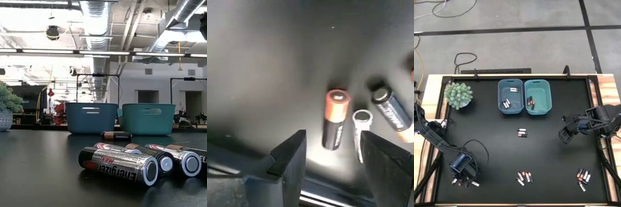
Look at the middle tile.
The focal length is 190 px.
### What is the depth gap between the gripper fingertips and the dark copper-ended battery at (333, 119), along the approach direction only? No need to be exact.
2cm

